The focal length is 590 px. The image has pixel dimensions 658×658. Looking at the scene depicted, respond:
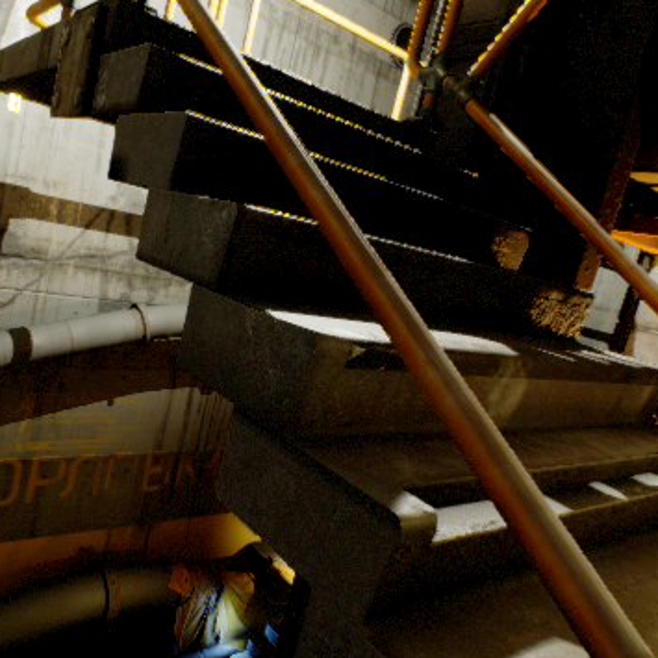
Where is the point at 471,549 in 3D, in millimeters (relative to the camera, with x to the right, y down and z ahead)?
(280, 448, 1257)

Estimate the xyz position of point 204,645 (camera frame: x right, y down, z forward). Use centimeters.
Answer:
(-228, 569, 1051)

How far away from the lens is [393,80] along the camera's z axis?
38.5 ft

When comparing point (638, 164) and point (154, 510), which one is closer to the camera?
point (638, 164)

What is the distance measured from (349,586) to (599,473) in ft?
3.38

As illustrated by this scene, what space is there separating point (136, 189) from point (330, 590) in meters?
8.63

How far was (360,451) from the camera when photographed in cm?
135

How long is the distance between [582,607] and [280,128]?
1.29 meters

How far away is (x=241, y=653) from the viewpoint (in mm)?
10213

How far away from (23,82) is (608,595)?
386cm

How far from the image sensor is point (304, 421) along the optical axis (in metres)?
1.32

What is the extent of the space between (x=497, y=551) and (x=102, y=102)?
206 centimetres

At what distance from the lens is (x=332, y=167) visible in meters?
2.15

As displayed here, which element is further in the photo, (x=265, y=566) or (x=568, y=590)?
(x=265, y=566)

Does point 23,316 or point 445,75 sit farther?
point 23,316

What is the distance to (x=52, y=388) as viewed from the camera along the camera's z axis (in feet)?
28.6

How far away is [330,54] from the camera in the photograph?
34.7ft

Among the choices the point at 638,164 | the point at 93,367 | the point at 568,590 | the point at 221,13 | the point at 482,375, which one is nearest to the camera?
the point at 568,590

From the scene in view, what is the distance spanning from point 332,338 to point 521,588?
741mm

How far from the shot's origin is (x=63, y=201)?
26.6ft

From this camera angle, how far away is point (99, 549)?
1005cm

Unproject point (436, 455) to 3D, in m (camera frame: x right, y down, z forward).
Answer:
(0.25, 0.30, 1.47)

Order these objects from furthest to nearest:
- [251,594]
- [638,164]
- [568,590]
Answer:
[251,594], [638,164], [568,590]
